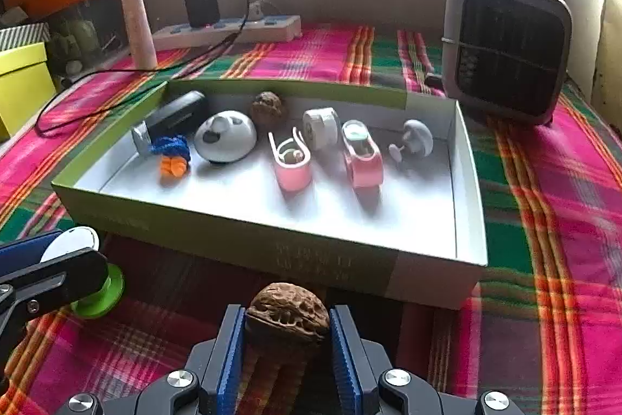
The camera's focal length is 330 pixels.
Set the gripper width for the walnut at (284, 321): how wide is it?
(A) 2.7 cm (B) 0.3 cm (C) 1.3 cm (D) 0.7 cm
(A)
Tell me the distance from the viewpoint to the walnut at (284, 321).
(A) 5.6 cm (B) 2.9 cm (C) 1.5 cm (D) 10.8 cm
(D)
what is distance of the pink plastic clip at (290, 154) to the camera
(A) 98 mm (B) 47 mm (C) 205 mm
(C)
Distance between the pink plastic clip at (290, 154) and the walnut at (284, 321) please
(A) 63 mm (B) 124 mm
(B)
